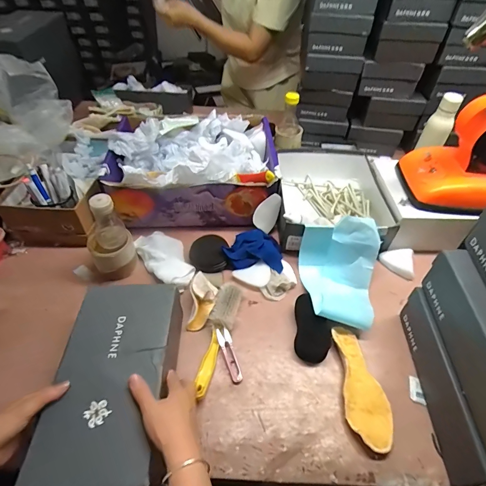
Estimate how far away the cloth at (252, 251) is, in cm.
74.6
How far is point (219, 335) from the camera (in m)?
0.59
